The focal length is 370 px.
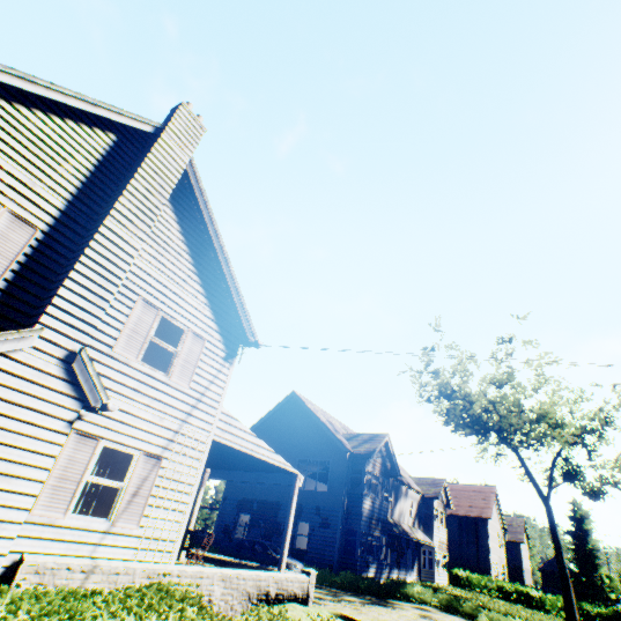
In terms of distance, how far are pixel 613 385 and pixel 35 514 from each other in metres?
40.3

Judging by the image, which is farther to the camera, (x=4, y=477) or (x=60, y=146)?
(x=60, y=146)

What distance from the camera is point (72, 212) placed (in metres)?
8.96

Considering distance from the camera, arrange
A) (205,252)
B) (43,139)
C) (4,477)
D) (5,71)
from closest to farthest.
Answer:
(4,477)
(5,71)
(43,139)
(205,252)

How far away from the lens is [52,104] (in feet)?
29.6

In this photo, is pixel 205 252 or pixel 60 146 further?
pixel 205 252

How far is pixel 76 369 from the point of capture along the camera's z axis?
778 centimetres

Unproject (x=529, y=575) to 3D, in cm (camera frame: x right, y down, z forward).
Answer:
(3826, 4627, 6253)

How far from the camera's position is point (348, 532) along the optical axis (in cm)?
2258

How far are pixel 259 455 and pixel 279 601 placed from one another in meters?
4.64

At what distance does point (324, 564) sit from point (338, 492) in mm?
3948

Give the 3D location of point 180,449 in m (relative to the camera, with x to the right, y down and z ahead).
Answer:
(-3.50, 3.79, 10.24)

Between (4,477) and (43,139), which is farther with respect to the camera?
(43,139)

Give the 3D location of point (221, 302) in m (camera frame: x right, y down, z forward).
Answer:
(-2.92, -0.25, 12.45)

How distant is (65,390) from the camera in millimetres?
7636

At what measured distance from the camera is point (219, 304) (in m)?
12.4

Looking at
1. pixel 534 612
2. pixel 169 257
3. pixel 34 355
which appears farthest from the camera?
pixel 534 612

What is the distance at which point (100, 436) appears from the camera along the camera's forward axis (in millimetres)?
8595

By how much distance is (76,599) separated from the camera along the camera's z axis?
7.18 metres

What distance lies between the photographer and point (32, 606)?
21.2 ft

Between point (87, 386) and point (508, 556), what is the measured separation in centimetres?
7560

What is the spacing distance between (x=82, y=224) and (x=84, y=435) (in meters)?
4.86

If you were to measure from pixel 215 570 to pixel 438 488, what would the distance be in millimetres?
30455
